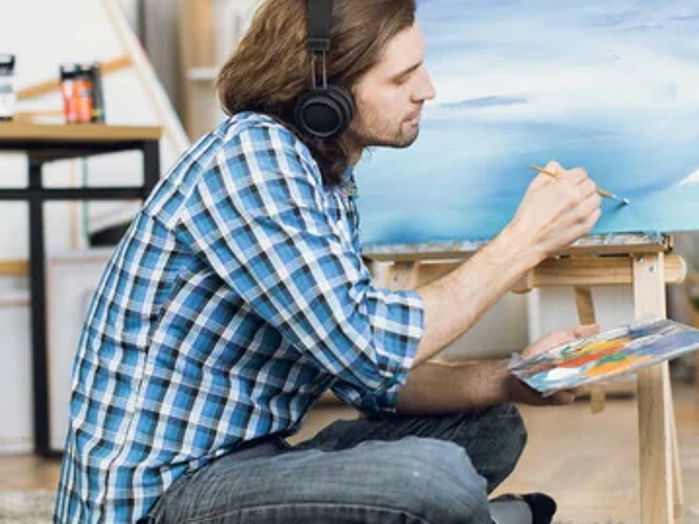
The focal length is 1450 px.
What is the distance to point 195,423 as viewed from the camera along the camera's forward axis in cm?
172

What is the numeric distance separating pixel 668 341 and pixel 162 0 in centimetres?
355

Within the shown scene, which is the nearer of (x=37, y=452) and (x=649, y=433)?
(x=649, y=433)

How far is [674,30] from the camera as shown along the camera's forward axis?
7.03 ft

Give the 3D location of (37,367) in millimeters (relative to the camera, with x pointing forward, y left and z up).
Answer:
(3610, 775, -262)

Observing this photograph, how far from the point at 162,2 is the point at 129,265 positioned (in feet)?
11.2

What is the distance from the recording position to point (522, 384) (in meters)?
1.86

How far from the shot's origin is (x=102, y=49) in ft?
14.3

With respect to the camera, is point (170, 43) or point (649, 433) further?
point (170, 43)

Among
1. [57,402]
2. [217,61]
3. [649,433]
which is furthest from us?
[217,61]

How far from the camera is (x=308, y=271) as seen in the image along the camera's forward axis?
160 cm

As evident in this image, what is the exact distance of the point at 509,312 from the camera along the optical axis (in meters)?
4.96

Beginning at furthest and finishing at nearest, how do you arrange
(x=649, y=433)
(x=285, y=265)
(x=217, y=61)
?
(x=217, y=61), (x=649, y=433), (x=285, y=265)

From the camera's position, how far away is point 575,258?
2063 millimetres

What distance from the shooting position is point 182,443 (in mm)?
1715

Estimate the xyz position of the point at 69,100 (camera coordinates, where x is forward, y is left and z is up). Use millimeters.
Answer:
(3293, 637, 367)

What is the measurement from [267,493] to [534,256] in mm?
429

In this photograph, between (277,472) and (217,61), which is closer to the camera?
(277,472)

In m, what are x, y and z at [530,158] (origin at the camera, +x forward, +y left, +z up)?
(2.14, -0.27, 0.15)

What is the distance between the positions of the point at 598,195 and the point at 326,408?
8.47ft

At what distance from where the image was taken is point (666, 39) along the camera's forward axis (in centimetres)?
214

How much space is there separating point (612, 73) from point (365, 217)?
43 cm

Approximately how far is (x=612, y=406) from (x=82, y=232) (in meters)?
1.59
